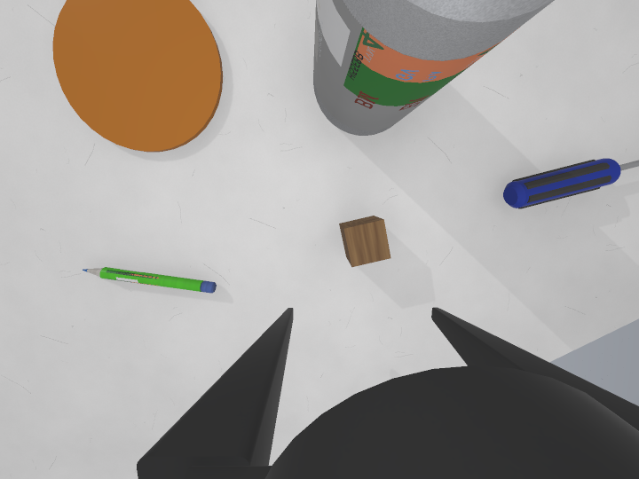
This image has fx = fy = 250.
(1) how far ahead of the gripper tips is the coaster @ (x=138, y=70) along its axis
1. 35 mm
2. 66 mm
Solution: 1.
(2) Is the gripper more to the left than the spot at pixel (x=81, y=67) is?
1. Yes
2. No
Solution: 2.
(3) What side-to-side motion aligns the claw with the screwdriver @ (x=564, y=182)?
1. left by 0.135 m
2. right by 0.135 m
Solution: 2.
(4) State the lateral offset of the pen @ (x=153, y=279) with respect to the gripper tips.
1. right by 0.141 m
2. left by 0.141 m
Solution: 2.
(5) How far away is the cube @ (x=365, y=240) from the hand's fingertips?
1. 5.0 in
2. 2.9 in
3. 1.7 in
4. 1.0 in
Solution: 3.
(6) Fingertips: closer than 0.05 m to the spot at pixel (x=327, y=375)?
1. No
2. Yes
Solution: 1.
